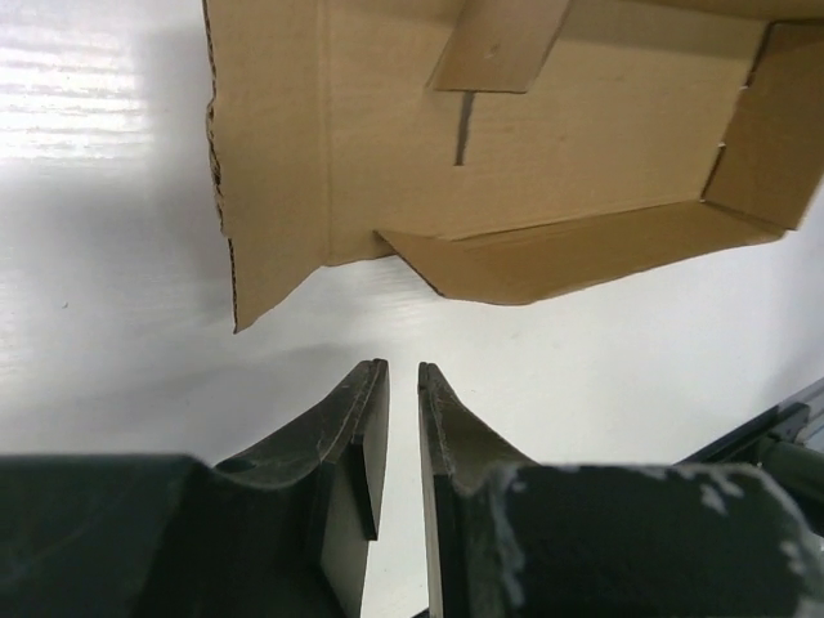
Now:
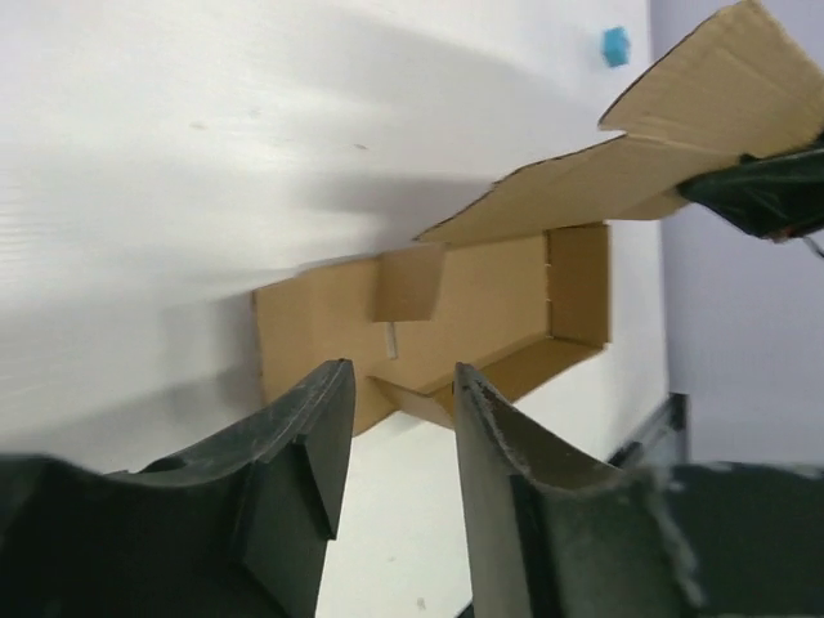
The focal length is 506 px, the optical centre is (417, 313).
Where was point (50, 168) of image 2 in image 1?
out of view
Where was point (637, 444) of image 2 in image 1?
[802, 407]
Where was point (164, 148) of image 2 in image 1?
out of view
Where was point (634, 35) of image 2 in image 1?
out of view
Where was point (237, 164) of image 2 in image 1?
out of view
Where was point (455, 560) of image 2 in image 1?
hidden
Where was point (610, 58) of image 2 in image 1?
out of view
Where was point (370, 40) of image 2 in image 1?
out of view
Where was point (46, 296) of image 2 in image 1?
out of view
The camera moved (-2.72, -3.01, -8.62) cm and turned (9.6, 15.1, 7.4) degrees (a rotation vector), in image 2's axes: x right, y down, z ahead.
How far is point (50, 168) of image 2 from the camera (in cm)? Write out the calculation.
In image 1: out of view, so can't triangulate
Estimated depth ≈ 16.1 cm
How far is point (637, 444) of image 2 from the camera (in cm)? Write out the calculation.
In image 1: (802, 407)
Lens distortion: small
Without the rotation = (802, 407) rotated by (-9.6, -15.1, -7.4) degrees = (645, 440)
Shift in x = 645 − 637 = 8 px, too small to triangulate
Estimated depth ≈ 62.7 cm
